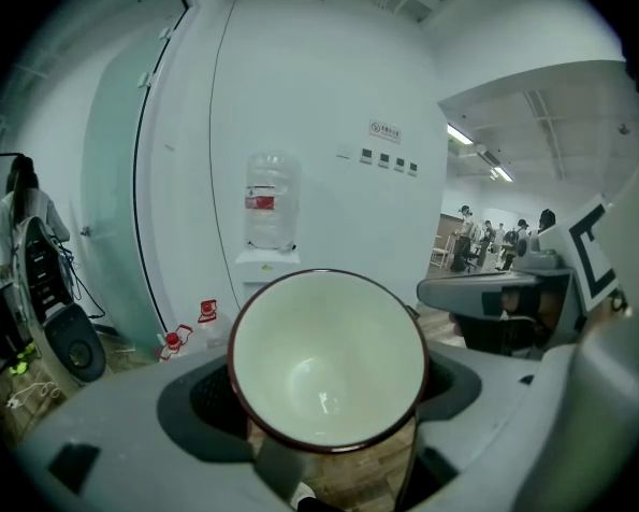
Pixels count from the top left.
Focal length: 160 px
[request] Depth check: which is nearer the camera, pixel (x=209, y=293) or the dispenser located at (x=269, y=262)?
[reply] the dispenser located at (x=269, y=262)
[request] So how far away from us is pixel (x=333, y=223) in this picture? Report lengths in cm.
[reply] 101.7 cm
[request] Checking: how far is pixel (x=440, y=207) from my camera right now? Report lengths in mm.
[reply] 1190 mm
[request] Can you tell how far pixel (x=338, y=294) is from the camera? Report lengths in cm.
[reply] 8.9 cm
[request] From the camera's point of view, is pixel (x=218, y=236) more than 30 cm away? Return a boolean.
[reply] true
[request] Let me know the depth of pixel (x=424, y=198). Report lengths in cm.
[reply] 112.4 cm
